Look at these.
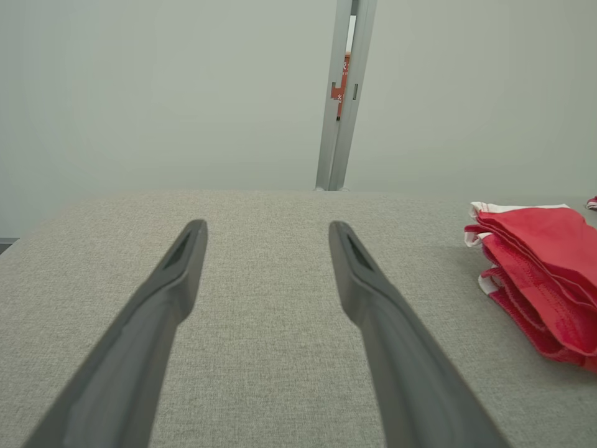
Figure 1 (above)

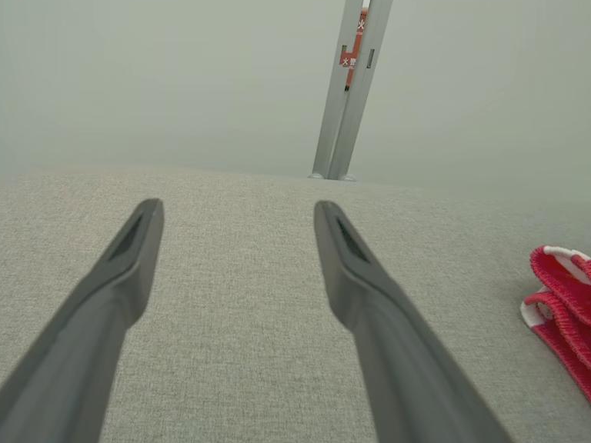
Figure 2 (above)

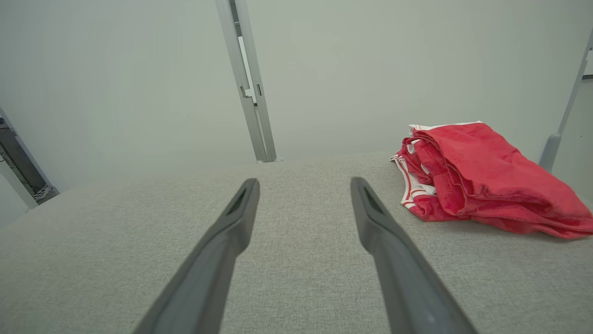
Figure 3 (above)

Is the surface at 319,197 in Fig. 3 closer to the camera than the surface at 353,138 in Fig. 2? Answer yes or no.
yes
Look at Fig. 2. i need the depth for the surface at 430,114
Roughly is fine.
approx. 785 mm
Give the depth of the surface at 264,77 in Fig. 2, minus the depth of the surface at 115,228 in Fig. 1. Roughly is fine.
345 mm
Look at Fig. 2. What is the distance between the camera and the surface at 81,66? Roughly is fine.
approx. 627 mm
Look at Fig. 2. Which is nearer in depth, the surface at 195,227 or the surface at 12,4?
the surface at 195,227
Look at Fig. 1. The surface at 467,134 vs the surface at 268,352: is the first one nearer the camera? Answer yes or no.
no
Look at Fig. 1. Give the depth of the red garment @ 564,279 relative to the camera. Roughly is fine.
approx. 240 mm
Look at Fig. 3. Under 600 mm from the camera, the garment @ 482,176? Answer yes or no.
yes
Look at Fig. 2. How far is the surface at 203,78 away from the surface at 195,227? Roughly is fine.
approx. 439 mm
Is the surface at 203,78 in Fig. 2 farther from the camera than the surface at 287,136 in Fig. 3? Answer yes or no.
no
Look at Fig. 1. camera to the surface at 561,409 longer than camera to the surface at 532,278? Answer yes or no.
no
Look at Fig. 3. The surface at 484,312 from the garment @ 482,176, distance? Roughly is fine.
approx. 134 mm
